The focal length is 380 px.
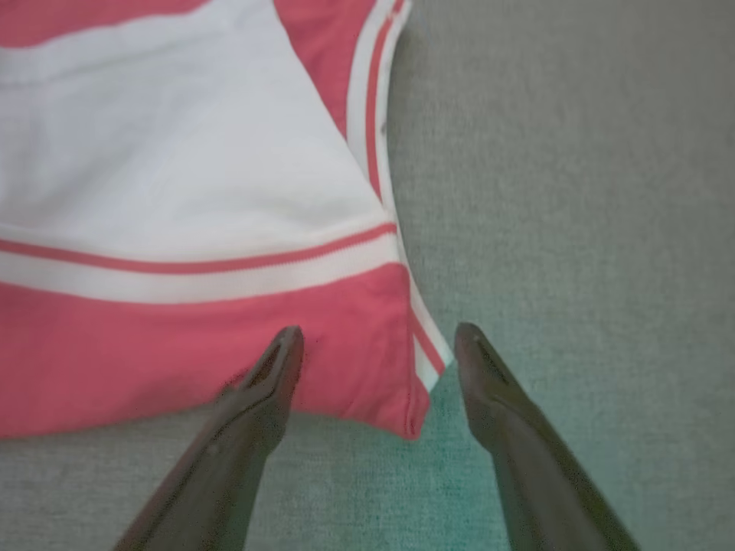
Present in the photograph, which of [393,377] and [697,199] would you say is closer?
[393,377]

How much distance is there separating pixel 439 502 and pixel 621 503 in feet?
0.218

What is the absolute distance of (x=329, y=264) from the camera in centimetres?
12.4

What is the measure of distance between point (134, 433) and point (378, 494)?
82 mm

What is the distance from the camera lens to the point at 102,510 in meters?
0.112

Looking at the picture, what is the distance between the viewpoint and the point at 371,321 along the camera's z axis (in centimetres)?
11.4

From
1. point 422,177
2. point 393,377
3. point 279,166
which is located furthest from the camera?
point 422,177

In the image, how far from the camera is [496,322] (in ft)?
0.453

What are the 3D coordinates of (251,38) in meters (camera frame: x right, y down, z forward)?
(-0.044, -0.091, 0.151)

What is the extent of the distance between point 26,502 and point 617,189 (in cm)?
24.7

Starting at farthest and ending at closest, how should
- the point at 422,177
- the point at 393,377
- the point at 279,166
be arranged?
1. the point at 422,177
2. the point at 279,166
3. the point at 393,377

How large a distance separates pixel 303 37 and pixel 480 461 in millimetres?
173

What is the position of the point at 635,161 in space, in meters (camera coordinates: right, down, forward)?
(0.119, -0.051, 0.167)

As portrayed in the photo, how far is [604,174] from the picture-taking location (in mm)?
163

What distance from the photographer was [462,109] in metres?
0.167

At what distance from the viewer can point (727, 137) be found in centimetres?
17.9

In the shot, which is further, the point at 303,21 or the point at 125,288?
the point at 303,21

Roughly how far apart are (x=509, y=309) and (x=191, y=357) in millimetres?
111

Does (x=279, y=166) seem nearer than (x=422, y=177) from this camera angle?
Yes

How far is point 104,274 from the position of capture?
120mm

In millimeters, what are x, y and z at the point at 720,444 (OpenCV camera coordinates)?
(135, 64, 132)

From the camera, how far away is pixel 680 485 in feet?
0.416
